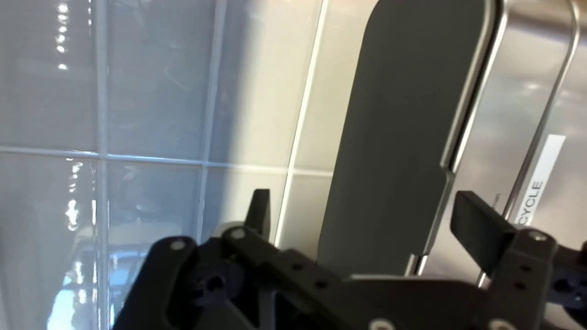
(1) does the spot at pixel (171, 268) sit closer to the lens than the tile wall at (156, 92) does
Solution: Yes
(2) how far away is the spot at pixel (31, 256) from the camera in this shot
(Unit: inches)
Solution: Maybe 14.4 inches.
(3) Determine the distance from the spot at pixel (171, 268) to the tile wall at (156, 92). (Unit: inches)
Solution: I'd say 11.3 inches.
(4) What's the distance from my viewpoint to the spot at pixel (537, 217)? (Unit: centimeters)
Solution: Estimated at 19.2 centimeters.
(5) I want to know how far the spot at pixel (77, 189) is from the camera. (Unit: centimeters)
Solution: 35.4 centimeters.
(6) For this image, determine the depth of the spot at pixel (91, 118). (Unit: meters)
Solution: I'd estimate 0.333 meters.
